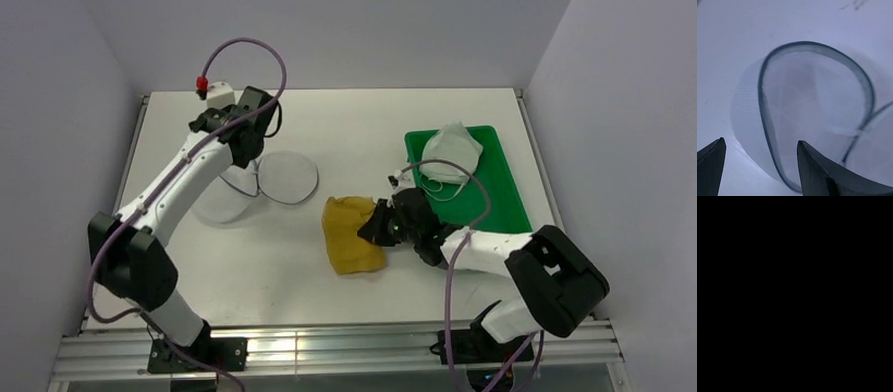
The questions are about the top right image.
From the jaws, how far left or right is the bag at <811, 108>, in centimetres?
7.2 cm to the right
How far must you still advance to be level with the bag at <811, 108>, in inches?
about 5.5 in
